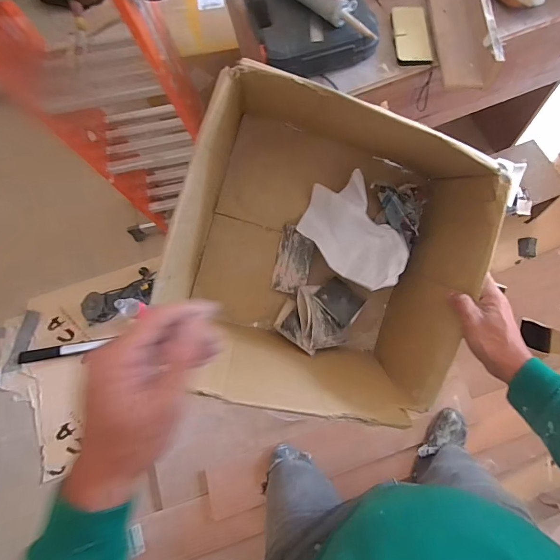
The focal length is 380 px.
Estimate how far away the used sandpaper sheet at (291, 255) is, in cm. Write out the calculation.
Edge pixels: (294, 225), (277, 291)
Physical span ≈ 11.3 cm
Apparent span = √((294 - 277)² + (291 - 225)²) = 68 px
Depth = focal length × physical span / apparent span = 380 × 11.3 / 68 = 63.1 cm
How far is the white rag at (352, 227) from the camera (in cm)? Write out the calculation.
Edge pixels: (317, 183), (385, 288)
Physical span ≈ 19.2 cm
Apparent span = √((385 - 317)² + (288 - 183)²) = 125 px
Depth = focal length × physical span / apparent span = 380 × 19.2 / 125 = 58.4 cm
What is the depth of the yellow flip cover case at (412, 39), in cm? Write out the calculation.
Edge pixels: (406, 6), (416, 65)
Physical span ≈ 14.2 cm
Apparent span = √((416 - 406)² + (65 - 6)²) = 60 px
Depth = focal length × physical span / apparent span = 380 × 14.2 / 60 = 89.9 cm
